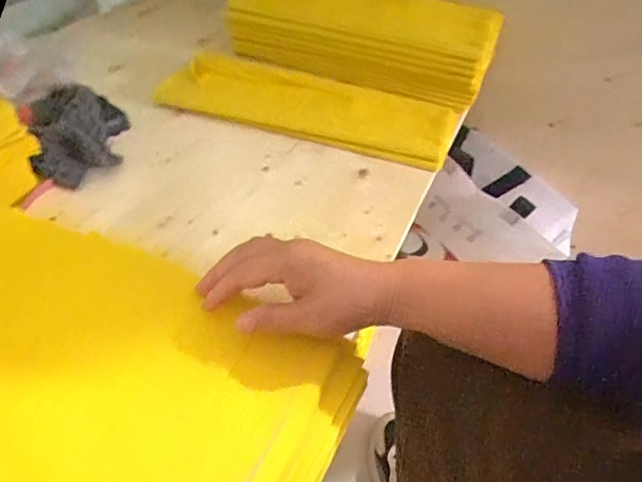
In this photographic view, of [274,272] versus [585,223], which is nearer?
[274,272]

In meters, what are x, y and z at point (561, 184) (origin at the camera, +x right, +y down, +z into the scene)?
(0.412, -0.097, 0.876)

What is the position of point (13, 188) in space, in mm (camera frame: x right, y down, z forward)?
(-299, -51, 497)

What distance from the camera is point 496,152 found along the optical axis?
0.862m

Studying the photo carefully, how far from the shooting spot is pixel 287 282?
1.148 feet

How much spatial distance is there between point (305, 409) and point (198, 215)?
9.59 inches

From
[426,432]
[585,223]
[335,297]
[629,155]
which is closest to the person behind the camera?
[335,297]

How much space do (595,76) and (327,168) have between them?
437mm

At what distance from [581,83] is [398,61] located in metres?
0.283

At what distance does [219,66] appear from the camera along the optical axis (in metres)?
0.706

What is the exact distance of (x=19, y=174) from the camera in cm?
50.6

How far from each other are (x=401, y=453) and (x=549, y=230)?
485 millimetres

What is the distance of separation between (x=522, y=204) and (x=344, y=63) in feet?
1.158

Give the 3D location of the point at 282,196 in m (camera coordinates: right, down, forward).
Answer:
(-0.041, -0.048, 0.549)

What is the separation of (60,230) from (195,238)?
0.384ft

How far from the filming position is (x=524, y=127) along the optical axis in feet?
2.878

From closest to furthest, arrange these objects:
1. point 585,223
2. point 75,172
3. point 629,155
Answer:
point 75,172 → point 629,155 → point 585,223

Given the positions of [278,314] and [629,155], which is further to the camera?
[629,155]

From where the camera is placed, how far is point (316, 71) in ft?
2.578

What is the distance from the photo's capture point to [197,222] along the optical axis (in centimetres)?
50.5

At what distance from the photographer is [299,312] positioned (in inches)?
13.93

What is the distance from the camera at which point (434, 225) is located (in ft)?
3.017

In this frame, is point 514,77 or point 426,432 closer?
point 426,432
